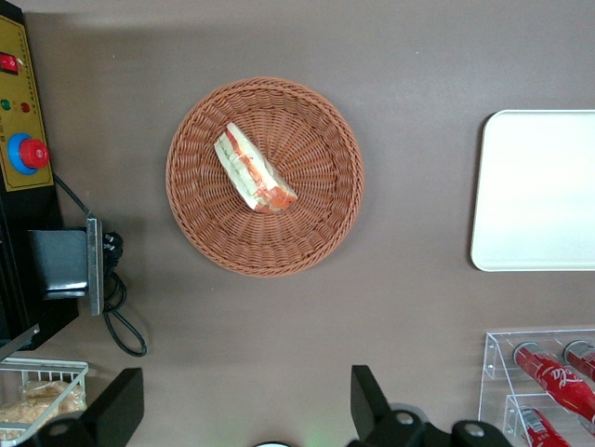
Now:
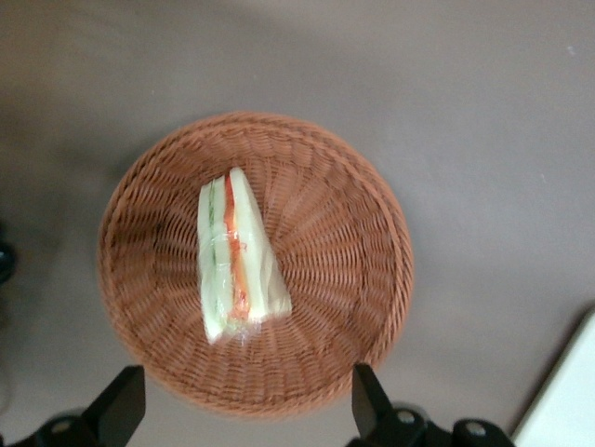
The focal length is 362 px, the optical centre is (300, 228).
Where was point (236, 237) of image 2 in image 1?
[245, 156]
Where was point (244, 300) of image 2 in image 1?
[261, 182]
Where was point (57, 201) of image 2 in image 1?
[131, 193]
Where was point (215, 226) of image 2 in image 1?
[231, 157]
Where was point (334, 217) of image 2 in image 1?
[299, 130]
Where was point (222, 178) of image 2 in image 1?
[224, 132]
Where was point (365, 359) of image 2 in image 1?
[350, 208]
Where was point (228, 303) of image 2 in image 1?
[254, 186]
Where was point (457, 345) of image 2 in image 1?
[412, 182]
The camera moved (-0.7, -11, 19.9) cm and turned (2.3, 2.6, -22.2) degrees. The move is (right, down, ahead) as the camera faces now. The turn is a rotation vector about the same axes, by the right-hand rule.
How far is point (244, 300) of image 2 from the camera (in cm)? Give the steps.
In image 1: (261, 182)
Lens distortion: small
Corrected for the turn = (261, 182) rotated by (-2.3, -2.6, 22.2) degrees = (262, 182)
Shift in y = 182 - 300 = -118 px
Pixels from centre = 182 - 228 = -46 px
Depth = (focal length * move down - pixels from centre * move ahead) / shift = (362 * (-11) - (-46) * 19.9) / (-118) = (-3982 - (-915.4)) / (-118) = -3066.6 / (-118) = 26.0 cm
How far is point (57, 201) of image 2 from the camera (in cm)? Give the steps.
In image 1: (131, 193)
Lens distortion: small
Corrected for the turn = (131, 193) rotated by (-2.3, -2.6, 22.2) degrees = (136, 141)
Shift in x = 136 - 57 = 79 px
Pixels from centre = 136 - 300 = -164 px
Depth = (focal length * move right - pixels from centre * move ahead) / shift = (362 * (-0.7) - (-164) * 19.9) / 79 = (-253.4 - (-3263.6)) / 79 = 3010.2 / 79 = 38.1 cm
